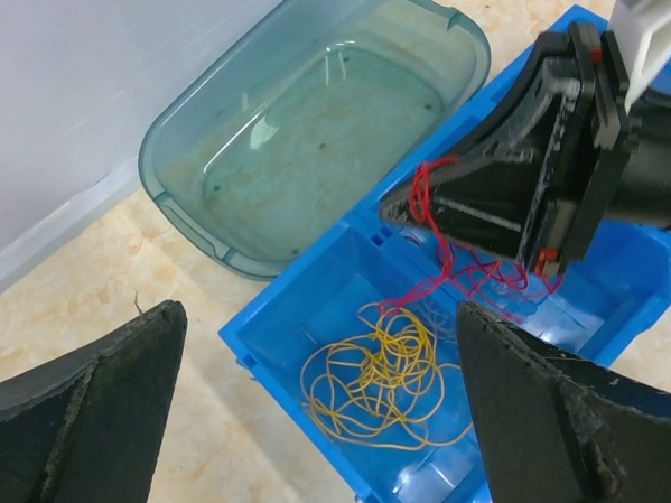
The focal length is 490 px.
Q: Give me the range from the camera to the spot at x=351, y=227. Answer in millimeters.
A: 410 mm.
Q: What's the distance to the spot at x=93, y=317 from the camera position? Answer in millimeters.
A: 522 mm.
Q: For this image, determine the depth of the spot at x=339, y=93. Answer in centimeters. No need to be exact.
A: 60 cm.
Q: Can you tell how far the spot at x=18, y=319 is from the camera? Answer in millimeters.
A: 531 mm.
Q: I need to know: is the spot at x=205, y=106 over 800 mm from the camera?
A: No.
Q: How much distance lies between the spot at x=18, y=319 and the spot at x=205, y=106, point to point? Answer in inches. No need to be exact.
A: 13 in.
